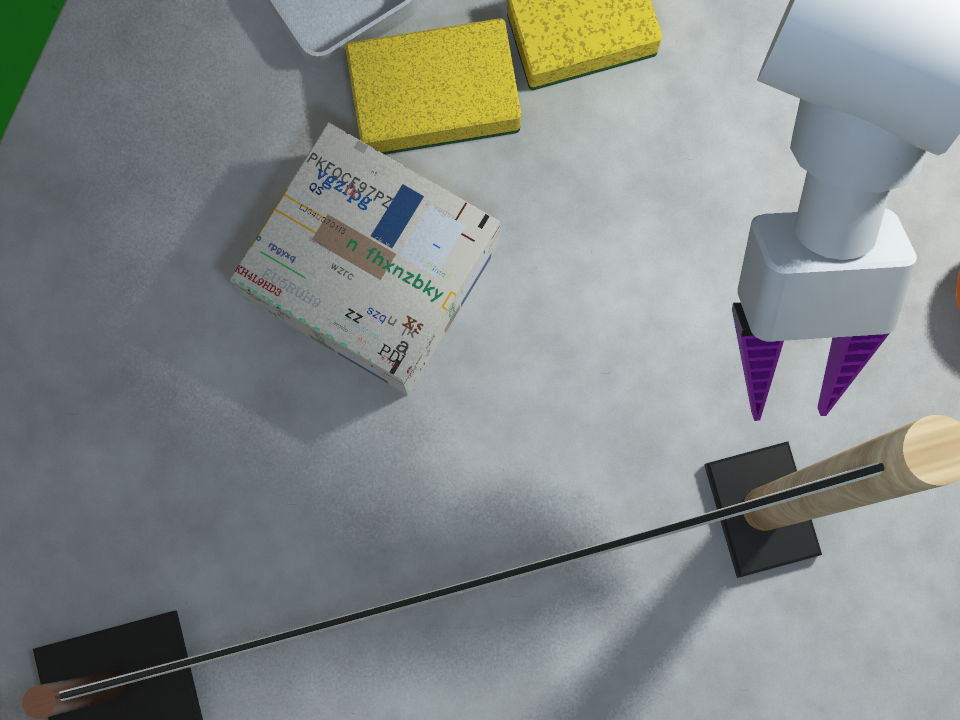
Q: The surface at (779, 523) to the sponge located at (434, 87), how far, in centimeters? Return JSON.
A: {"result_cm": 38.1}
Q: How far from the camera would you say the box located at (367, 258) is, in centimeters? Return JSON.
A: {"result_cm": 106.8}
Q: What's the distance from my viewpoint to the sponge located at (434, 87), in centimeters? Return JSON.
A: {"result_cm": 111.9}
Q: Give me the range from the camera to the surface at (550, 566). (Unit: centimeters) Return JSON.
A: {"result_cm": 90.5}
